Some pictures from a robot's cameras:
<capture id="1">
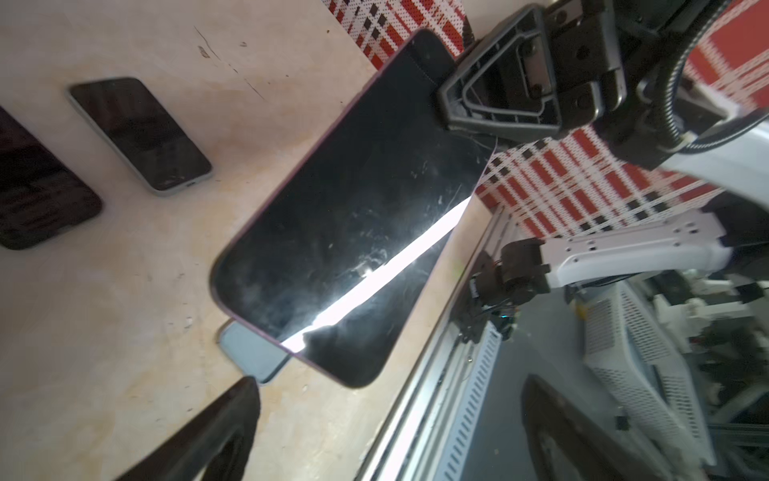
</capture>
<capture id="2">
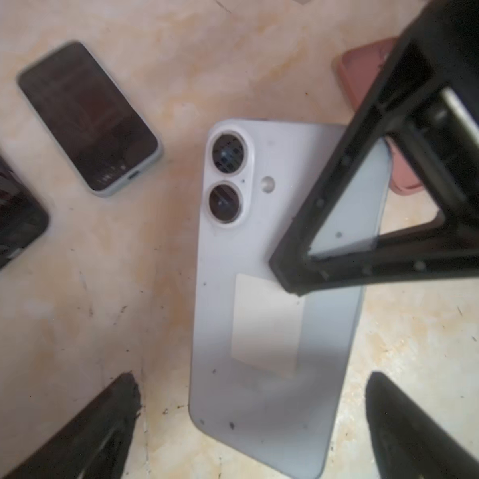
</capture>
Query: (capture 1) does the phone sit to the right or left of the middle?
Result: left
